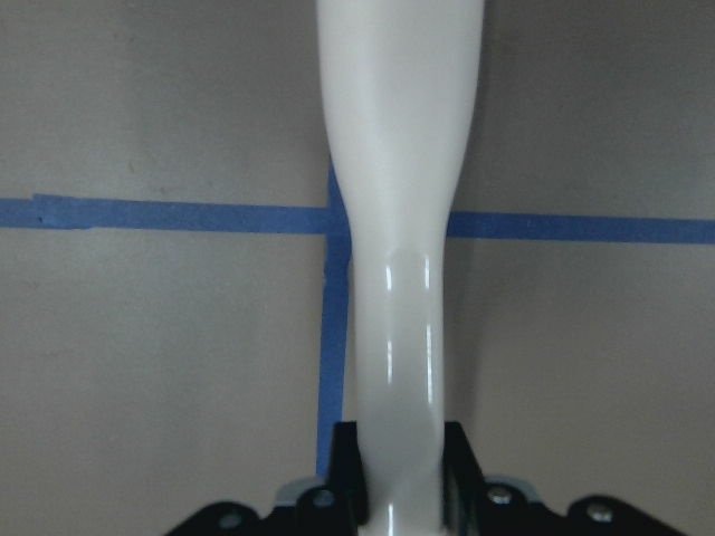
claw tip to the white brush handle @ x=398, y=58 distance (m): 0.115
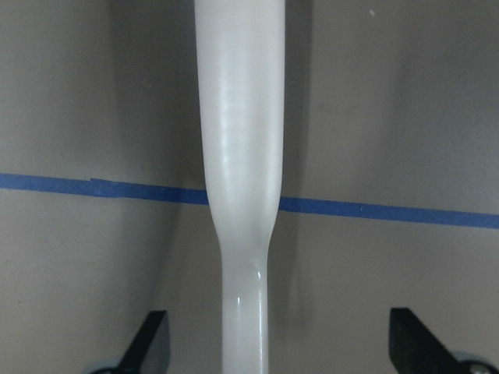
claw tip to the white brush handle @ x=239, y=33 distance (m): 0.124
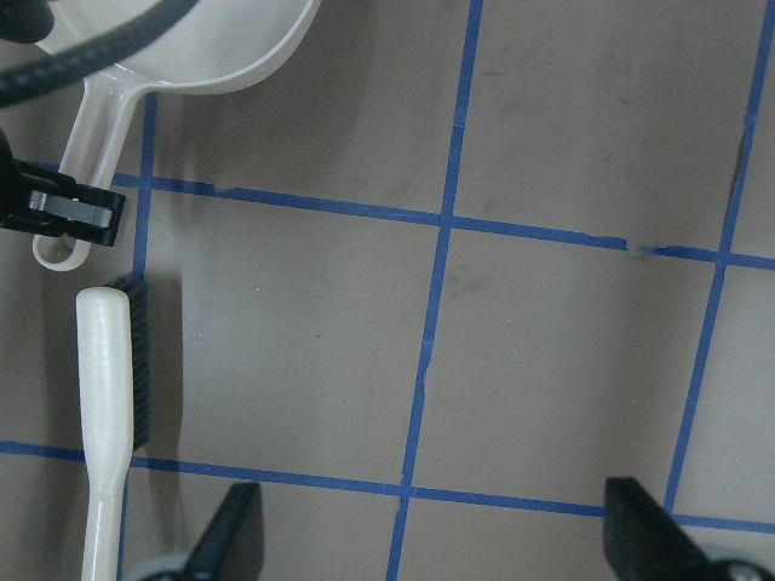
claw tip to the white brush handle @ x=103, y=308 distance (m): 0.333
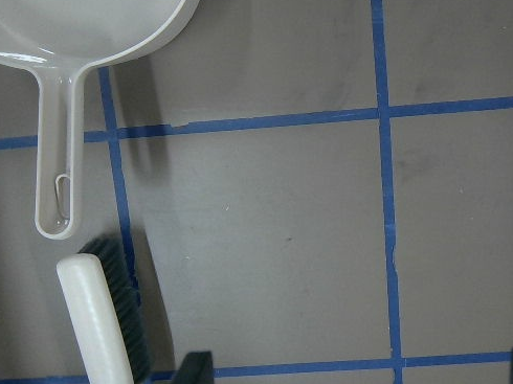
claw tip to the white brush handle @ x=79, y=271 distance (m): 0.323
